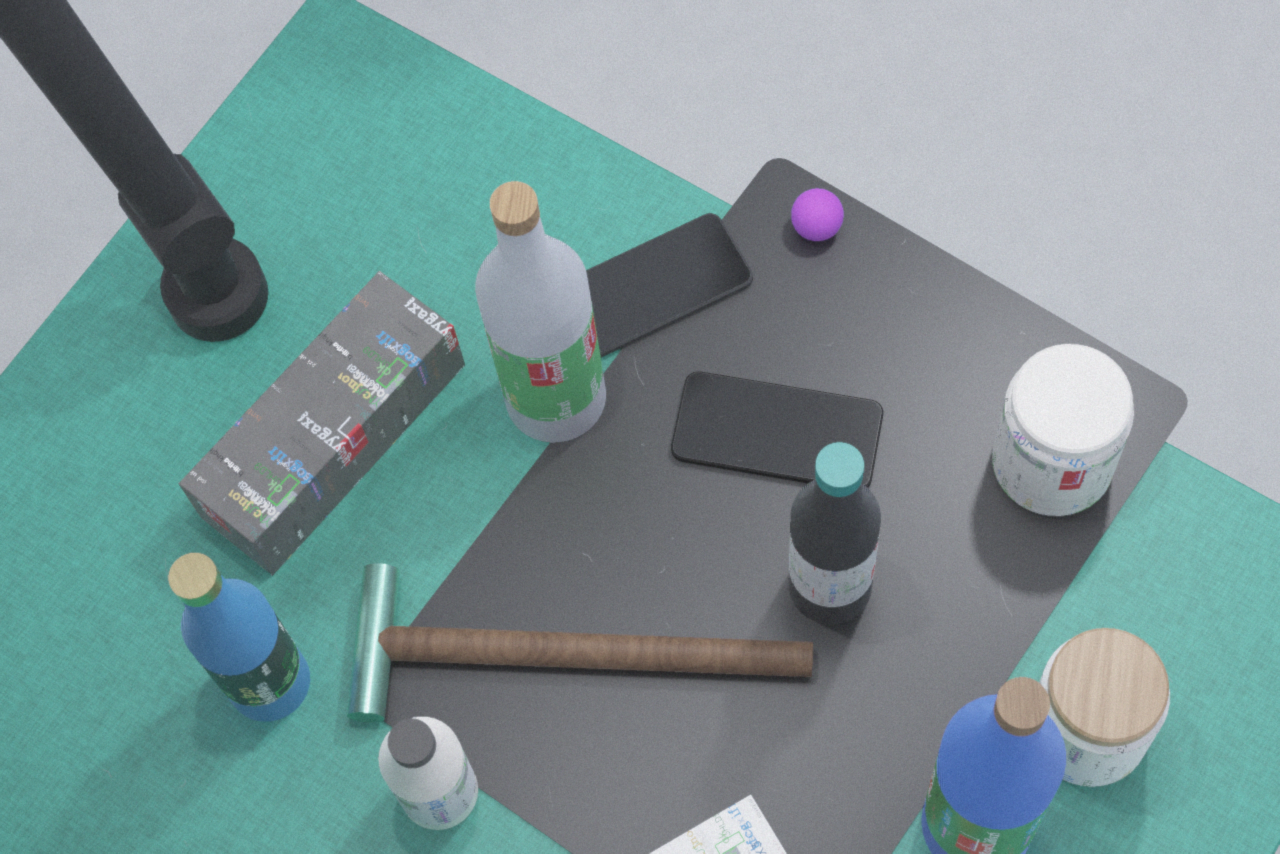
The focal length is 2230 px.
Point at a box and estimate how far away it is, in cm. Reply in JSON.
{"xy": [324, 422], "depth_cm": 159.8}
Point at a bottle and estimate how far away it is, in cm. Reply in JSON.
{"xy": [239, 640], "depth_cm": 144.7}
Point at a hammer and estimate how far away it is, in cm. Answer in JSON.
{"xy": [537, 649], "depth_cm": 156.9}
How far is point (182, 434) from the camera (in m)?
1.678
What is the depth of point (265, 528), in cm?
156.9
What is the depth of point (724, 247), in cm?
170.4
